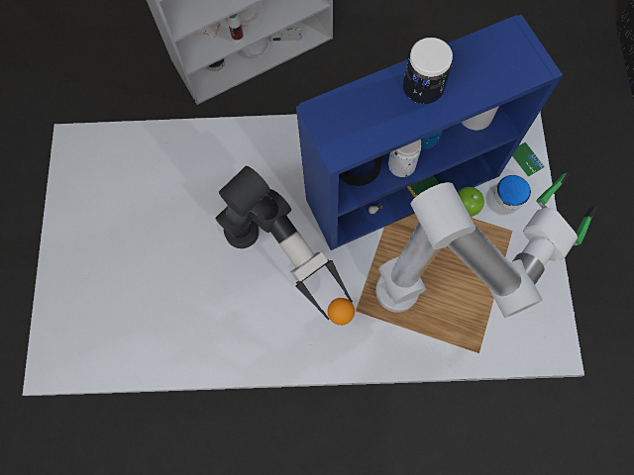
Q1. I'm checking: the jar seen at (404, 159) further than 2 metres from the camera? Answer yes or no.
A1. No.

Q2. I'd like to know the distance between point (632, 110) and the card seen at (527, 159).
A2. 1.22 metres.

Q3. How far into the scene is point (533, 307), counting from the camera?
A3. 1.50 metres.

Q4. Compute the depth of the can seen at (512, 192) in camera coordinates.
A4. 1.56 metres.

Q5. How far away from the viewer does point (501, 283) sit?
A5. 1.13 metres.

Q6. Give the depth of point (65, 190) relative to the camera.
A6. 1.63 metres.

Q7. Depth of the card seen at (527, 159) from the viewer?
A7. 1.62 metres.

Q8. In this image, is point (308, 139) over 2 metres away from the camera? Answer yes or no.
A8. No.

